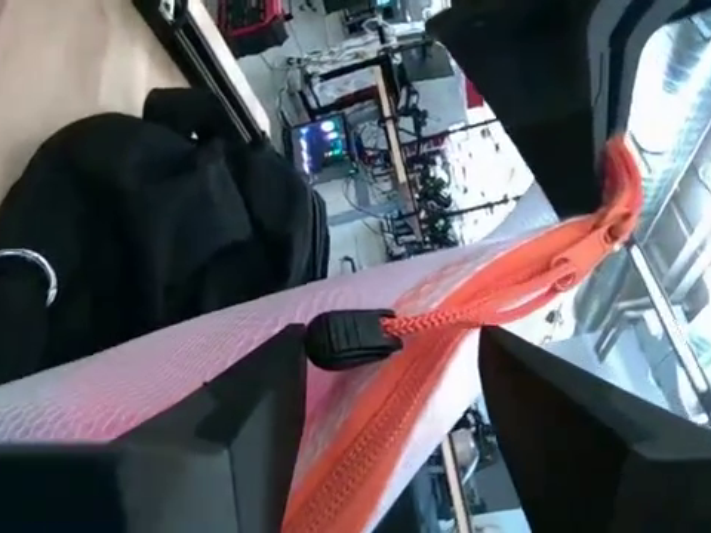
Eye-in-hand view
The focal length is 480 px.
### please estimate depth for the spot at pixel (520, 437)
Estimated at 8.5 cm.

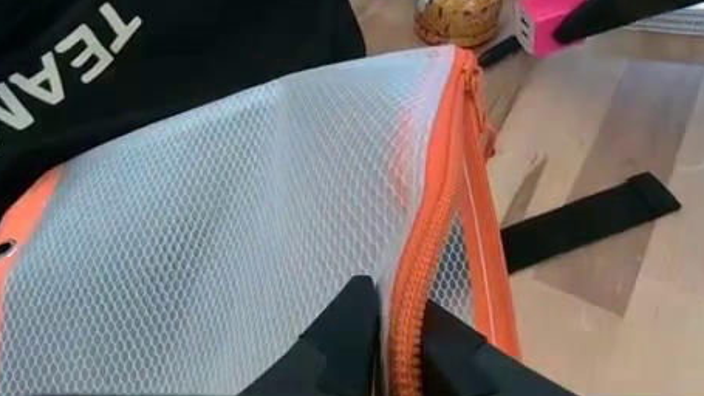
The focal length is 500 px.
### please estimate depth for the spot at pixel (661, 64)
Estimated at 39.4 cm.

